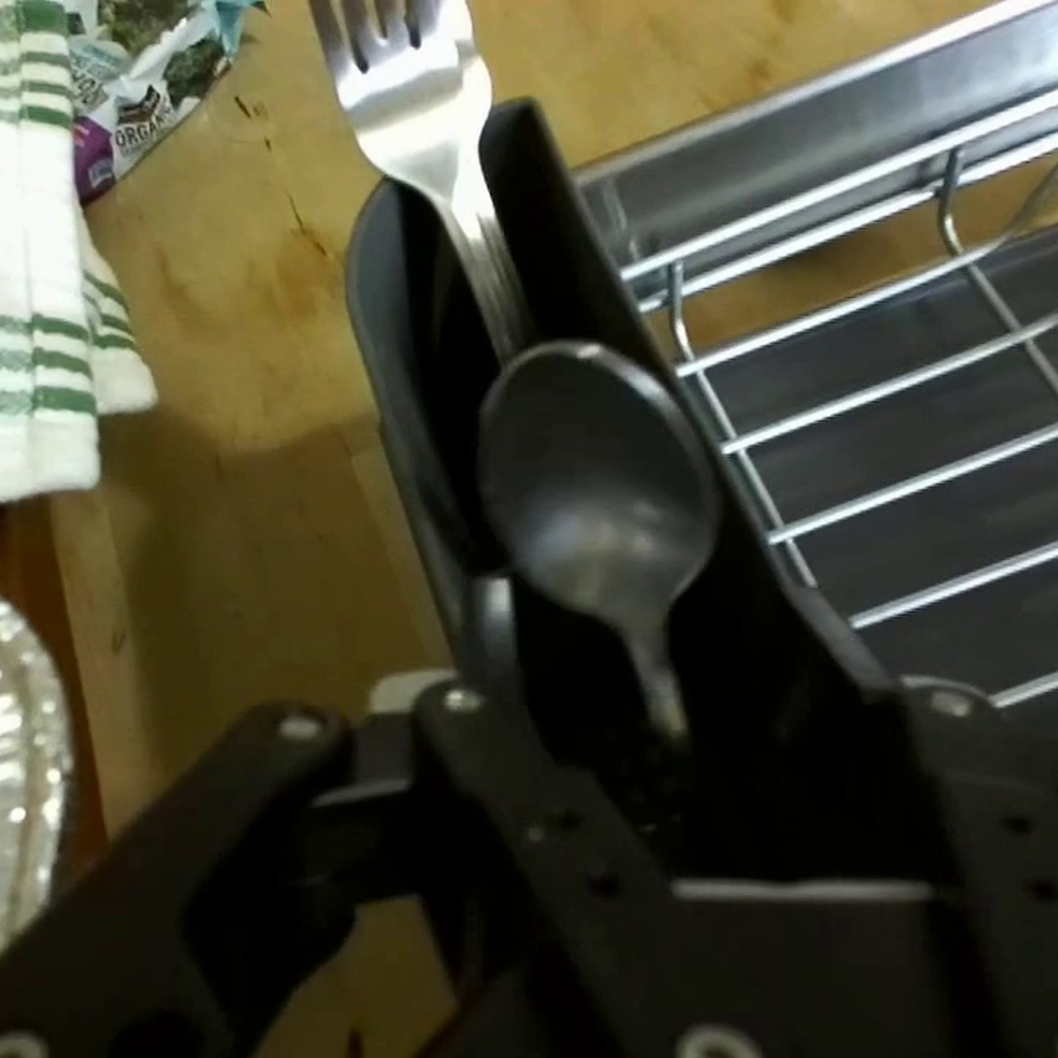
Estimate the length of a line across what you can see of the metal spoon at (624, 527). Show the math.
Physical span: about 3.6 cm
Endpoints: (548, 595), (704, 457)
Span in the image = sqrt((704 - 548)^2 + (595 - 457)^2) = 208 px
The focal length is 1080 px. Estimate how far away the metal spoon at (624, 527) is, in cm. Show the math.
Distance = focal length * physical span / span in the image = 1080 * 3.6 / 208 = 18.7 cm
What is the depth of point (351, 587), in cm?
37.7
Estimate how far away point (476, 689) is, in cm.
12.7
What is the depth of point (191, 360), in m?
0.438
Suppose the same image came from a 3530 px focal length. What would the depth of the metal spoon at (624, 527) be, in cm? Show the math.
Distance = focal length * physical span / span in the image = 3530 * 3.6 / 208 = 61.1 cm
